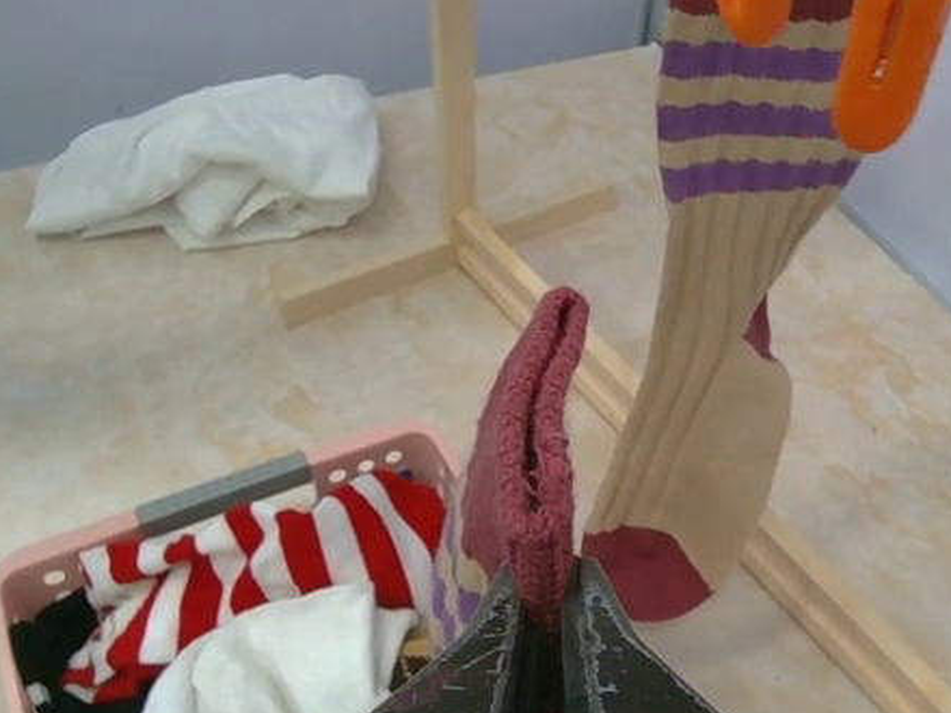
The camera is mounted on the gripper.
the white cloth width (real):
114 mm
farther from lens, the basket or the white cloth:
the white cloth
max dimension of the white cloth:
249 mm
